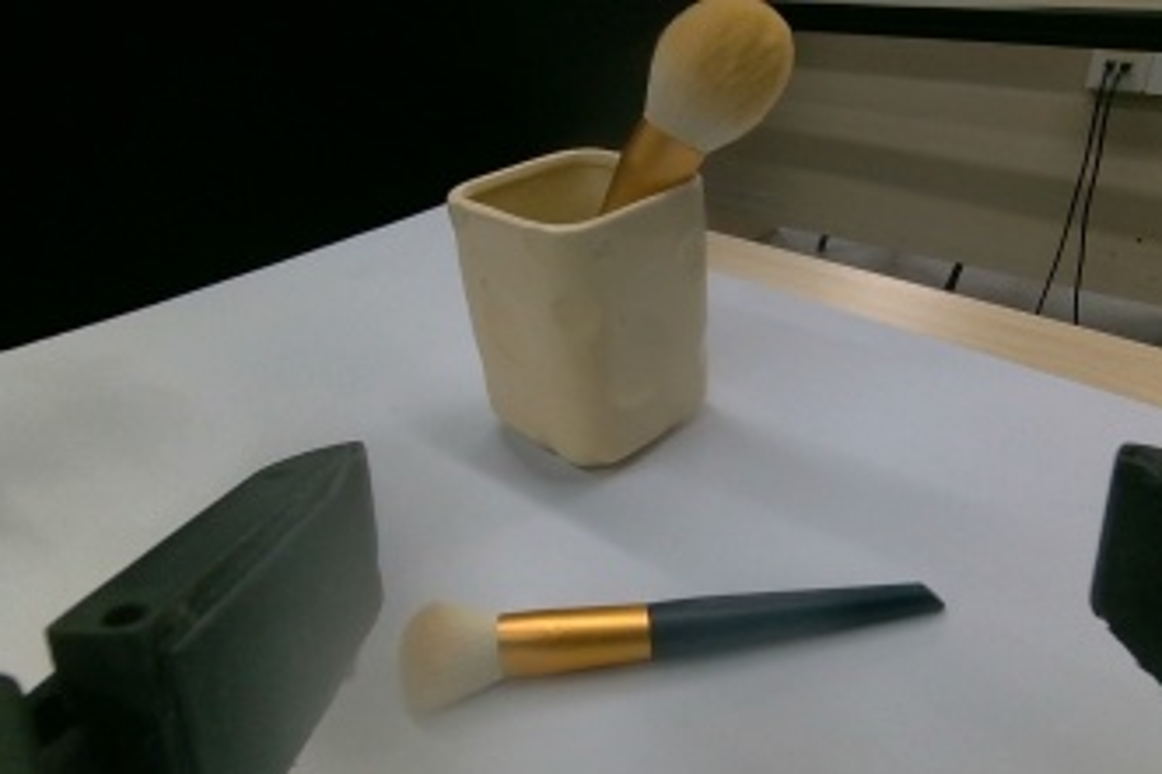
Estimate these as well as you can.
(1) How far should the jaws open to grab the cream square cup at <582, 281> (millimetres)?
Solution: ~97 mm
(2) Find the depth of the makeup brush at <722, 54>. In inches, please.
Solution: ~9.9 in
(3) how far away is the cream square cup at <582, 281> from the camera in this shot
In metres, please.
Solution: ~0.266 m
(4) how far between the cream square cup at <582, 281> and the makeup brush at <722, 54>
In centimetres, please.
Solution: ~8.8 cm
